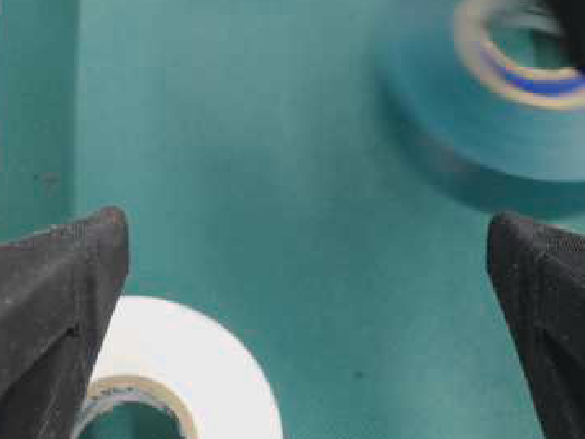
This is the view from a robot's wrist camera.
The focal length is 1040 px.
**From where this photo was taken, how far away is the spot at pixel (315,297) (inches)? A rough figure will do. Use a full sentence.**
Relative to the camera, the spot at pixel (315,297) sits at a depth of 11 inches.

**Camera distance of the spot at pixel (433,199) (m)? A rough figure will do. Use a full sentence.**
In this image, the depth of the spot at pixel (433,199) is roughly 0.29 metres.

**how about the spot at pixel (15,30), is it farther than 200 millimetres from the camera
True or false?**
True.

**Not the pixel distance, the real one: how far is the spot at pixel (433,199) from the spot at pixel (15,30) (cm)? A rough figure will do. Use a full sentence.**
The distance separating the spot at pixel (433,199) and the spot at pixel (15,30) is roughly 13 centimetres.

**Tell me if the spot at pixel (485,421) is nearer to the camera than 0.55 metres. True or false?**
True.

